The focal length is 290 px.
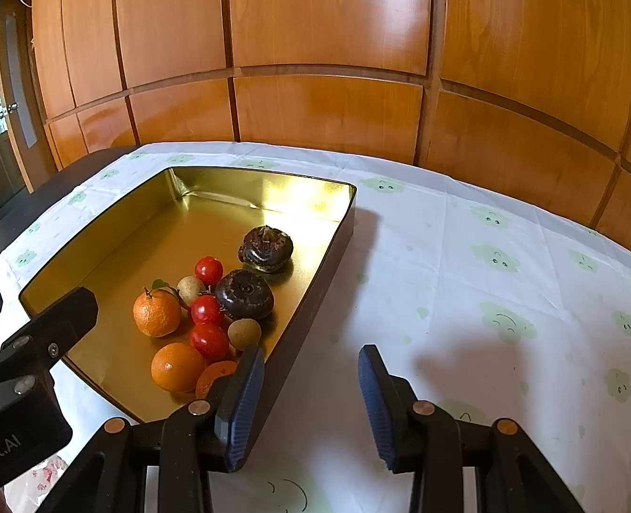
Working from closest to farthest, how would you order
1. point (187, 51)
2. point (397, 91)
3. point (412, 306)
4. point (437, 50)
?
point (412, 306) → point (437, 50) → point (397, 91) → point (187, 51)

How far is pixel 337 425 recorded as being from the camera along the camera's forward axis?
16.9cm

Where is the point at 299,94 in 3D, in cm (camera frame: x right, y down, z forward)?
(-3.0, -30.9, 49.2)

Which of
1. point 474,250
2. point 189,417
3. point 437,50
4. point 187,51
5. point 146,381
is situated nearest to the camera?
point 189,417

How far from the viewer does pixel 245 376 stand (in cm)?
9.1

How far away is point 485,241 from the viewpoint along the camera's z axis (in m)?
0.33

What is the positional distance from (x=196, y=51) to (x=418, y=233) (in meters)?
0.59

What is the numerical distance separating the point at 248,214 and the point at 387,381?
0.979ft

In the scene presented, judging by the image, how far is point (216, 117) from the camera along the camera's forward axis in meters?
0.58

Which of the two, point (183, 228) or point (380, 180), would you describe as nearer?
point (183, 228)

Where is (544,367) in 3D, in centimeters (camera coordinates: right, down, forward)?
(21.5, 9.9, 19.4)

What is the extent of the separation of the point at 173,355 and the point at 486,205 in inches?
17.74

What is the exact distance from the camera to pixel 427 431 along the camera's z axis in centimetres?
6.4

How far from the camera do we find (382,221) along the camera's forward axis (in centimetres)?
34.6

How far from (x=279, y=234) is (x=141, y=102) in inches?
27.02

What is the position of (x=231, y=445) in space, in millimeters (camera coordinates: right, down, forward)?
(-23, 51, 64)

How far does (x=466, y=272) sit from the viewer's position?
284mm

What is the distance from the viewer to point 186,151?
559 mm

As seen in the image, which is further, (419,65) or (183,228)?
(419,65)

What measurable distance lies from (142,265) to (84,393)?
0.520 ft

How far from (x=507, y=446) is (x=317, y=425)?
0.461 feet

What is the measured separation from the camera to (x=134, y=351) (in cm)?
20.3

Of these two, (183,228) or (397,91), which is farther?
(397,91)
